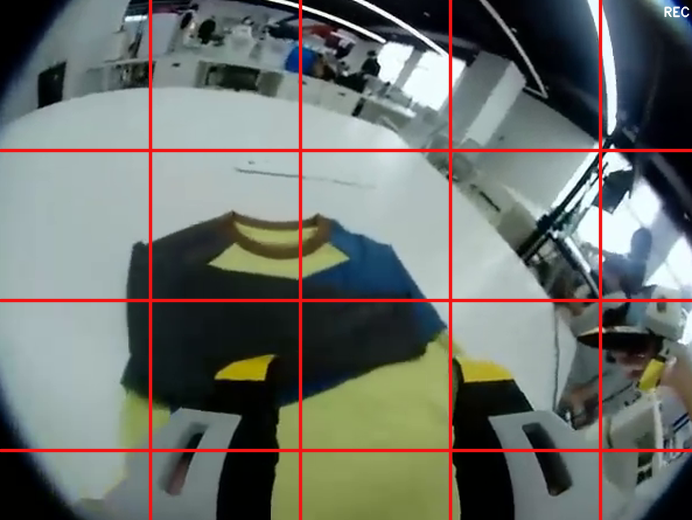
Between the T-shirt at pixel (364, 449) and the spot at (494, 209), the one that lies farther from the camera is the spot at (494, 209).
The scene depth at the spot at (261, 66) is 1.541 metres.
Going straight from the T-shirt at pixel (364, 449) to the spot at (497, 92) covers 4.680 metres.
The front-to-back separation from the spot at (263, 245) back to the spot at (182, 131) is 0.111 metres.
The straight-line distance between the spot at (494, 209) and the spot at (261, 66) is 4.642 metres.
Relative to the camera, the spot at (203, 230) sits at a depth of 0.247 metres.
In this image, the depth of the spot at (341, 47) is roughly 3.591 metres.
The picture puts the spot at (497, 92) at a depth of 2.836 metres.
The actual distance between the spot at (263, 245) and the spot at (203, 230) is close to 0.074 metres.
